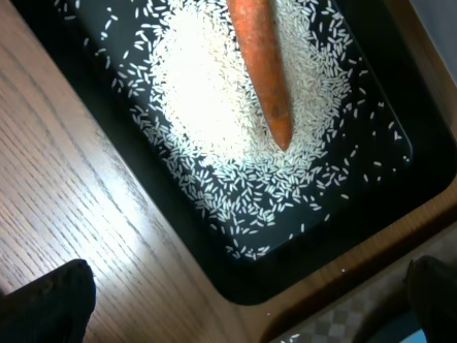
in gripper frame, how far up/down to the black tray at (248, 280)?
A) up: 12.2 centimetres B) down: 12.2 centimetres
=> B
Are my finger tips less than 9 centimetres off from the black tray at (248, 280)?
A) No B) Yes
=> A
